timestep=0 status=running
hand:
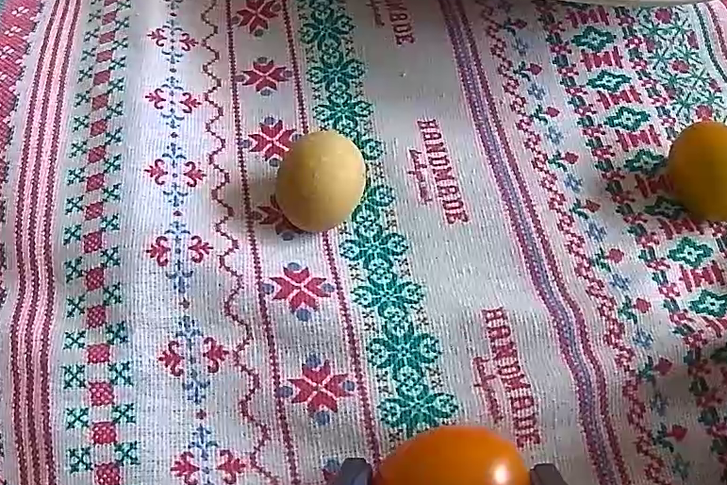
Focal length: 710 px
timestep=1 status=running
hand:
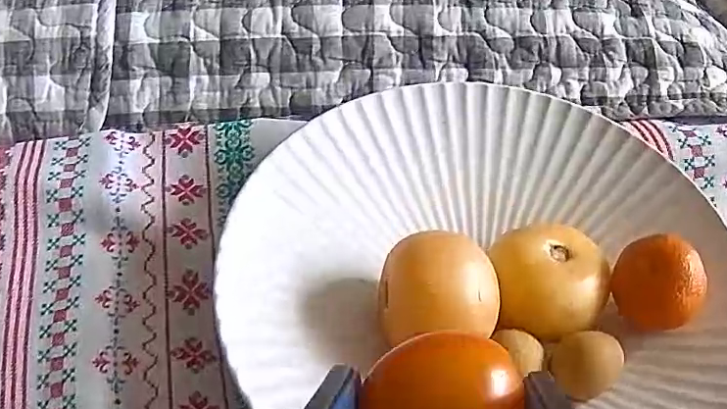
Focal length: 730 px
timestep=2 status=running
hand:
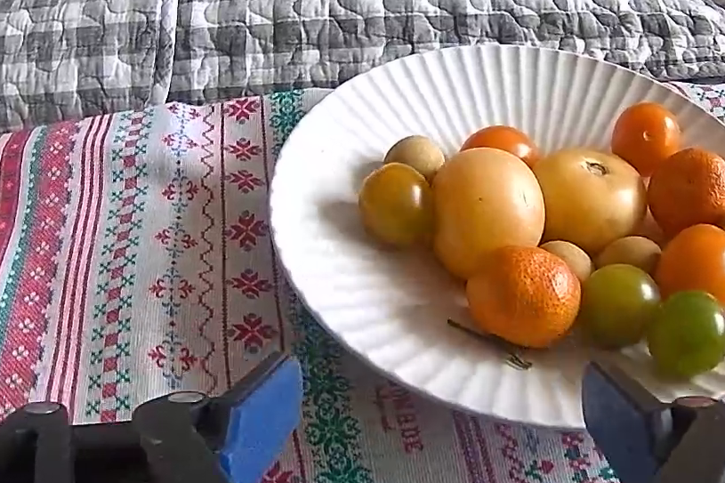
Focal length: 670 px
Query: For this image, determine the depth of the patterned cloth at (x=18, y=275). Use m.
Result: Estimated at 0.247 metres.
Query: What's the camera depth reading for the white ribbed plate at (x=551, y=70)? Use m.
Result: The camera is 0.326 metres from the white ribbed plate at (x=551, y=70).
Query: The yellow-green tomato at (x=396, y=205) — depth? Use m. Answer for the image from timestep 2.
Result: The yellow-green tomato at (x=396, y=205) sits about 0.242 metres away.
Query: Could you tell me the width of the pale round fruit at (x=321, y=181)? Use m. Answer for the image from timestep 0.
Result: About 0.025 metres.
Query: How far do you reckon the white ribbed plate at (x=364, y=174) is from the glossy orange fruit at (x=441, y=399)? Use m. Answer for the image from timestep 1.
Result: That's roughly 0.180 metres.
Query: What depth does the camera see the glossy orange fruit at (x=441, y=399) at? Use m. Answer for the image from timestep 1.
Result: Roughly 0.142 metres.
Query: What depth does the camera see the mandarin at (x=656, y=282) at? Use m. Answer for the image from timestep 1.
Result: 0.267 metres from the camera.
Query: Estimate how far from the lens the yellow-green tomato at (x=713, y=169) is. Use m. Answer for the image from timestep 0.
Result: I'd estimate 0.198 metres.
